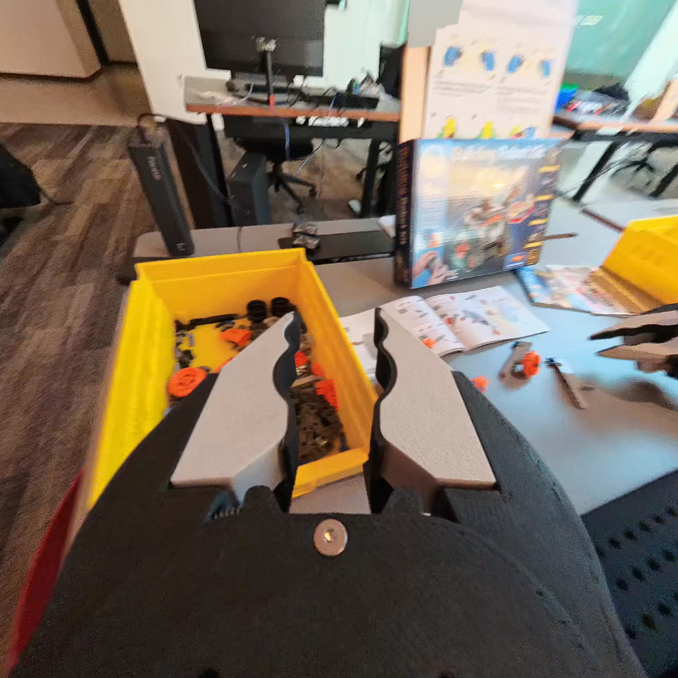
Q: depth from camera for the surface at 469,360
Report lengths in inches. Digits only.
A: 17.0
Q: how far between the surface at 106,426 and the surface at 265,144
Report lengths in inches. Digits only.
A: 80.7
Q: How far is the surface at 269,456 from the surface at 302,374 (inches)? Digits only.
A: 11.9
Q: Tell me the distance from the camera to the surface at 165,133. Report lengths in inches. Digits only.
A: 132.4
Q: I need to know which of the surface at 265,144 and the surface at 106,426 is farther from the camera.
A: surface at 265,144
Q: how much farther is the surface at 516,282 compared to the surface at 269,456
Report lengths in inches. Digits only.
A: 20.4
